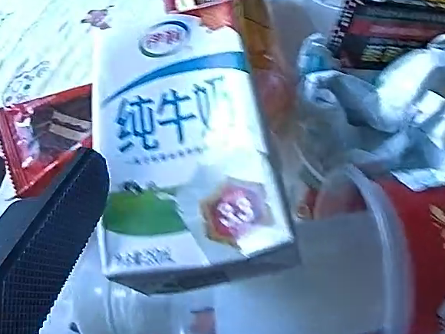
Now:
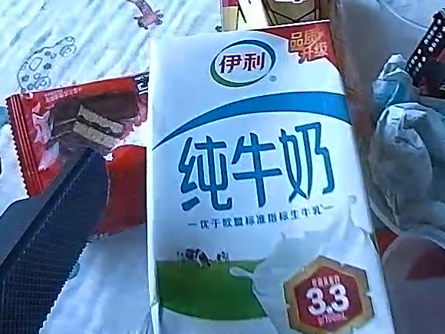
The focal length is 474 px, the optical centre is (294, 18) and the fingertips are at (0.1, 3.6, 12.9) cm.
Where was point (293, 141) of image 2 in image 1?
[204, 91]
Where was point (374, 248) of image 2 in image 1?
[271, 166]
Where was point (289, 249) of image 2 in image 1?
[204, 174]
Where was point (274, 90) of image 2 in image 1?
[189, 56]
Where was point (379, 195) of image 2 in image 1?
[308, 152]
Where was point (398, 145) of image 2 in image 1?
[316, 104]
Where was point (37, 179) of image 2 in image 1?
[22, 175]
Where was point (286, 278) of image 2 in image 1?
[202, 197]
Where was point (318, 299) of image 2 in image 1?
[228, 212]
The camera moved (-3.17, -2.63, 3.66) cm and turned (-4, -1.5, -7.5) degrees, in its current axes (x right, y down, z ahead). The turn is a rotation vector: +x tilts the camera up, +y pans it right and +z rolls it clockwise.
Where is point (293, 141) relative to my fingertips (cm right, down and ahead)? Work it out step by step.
Same point in image 1: (204, 91)
Lens distortion: small
With the camera's turn undone = (204, 91) rotated by (4, 1.5, 7.5) degrees = (211, 46)
Shift in y = 46 - 141 = -95 px
Pixels from centre = 46 - 18 = 28 px
Depth = (focal length × move down - pixels from centre × move ahead) / shift = (474 × (-2.63) - 28 × 3.66) / (-95) = (-1246.62 - 102.48) / (-95) = -1349.1 / (-95) = 14.2 cm
Right of the camera = (x - centre x) × depth / focal length = (293 - 294) × 14.2 / 474 = 0.0 cm
Down from the camera = (y - centre y) × depth / focal length = (141 - 18) × 14.2 / 474 = 3.7 cm
From the fingertips = (right, down, depth) - fingertips = (0.0, 3.7, 14.2) - (0.1, 3.6, 12.9) = (-0.1, 0.1, 1.3) cm
Would closing now pinch that exact spot? maybe
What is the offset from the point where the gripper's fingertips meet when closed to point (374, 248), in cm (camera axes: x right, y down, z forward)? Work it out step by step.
Same point in image 1: (271, 166)
Lens distortion: too large to triangulate
Depth ≈ 11.7 cm
Right of the camera ≈ 2.2 cm
Down from the camera ≈ 6.3 cm
From the fingertips = (right, down, depth) - fingertips = (2.2, 6.3, 11.7) - (0.1, 3.6, 12.9) = (2.1, 2.7, -1.2) cm
Would closing now pinch that exact spot? no
